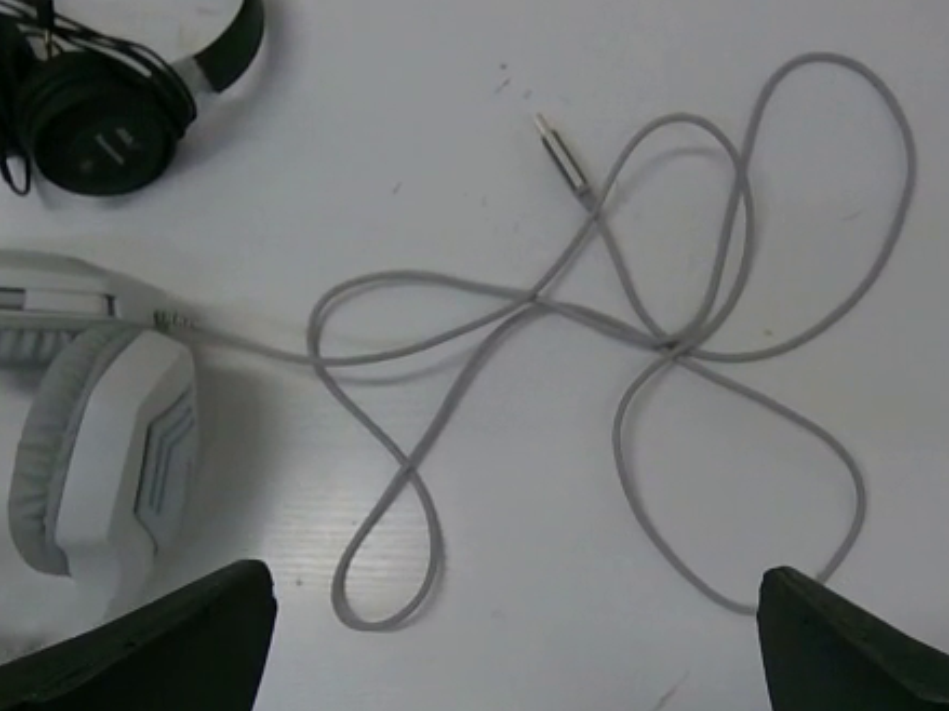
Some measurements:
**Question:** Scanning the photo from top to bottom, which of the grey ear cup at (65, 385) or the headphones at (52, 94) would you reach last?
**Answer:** The grey ear cup

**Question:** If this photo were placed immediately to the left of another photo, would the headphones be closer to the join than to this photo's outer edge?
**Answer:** No

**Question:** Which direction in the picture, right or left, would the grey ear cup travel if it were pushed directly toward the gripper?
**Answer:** Right

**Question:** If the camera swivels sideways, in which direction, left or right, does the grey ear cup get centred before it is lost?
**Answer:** Left

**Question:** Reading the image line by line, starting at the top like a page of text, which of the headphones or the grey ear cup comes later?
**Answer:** The grey ear cup

